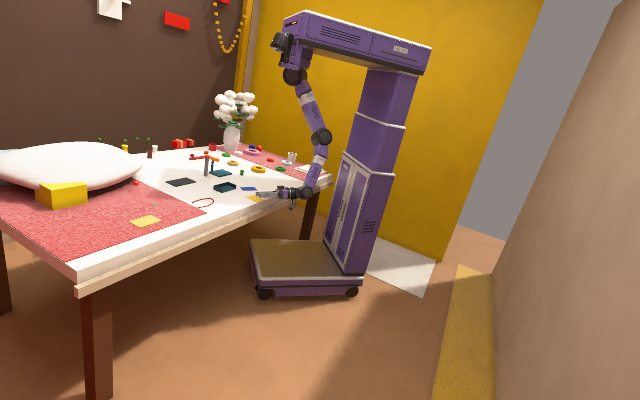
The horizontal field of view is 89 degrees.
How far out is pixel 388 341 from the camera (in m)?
2.03

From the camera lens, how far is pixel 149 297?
194.7 centimetres

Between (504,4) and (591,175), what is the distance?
164.5cm

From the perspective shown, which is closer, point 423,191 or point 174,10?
point 174,10

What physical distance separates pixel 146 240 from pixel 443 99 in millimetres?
2594

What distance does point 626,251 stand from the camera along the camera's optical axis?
1.08 meters

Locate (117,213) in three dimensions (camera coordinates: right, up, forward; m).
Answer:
(-0.842, -0.056, 1.353)

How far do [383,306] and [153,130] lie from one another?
7.705 ft

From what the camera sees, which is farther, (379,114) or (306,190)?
(379,114)

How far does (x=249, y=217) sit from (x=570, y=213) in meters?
1.70

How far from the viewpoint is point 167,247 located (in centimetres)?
129.6

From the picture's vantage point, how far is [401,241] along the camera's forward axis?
3317mm

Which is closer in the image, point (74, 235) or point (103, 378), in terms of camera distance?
point (74, 235)

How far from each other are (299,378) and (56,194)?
135.9cm

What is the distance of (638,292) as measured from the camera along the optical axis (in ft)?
3.11

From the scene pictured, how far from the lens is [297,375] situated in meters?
1.66

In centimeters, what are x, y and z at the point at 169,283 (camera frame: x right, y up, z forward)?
(-97.1, -53.9, 209.8)

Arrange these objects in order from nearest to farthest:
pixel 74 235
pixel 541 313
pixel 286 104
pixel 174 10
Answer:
pixel 74 235 → pixel 541 313 → pixel 174 10 → pixel 286 104

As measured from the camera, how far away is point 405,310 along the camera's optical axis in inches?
92.85

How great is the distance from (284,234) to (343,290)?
0.97 m

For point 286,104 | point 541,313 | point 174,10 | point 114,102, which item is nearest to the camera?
point 541,313

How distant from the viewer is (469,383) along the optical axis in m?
1.84

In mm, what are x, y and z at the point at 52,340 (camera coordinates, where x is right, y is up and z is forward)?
(-1279, -672, 1555)
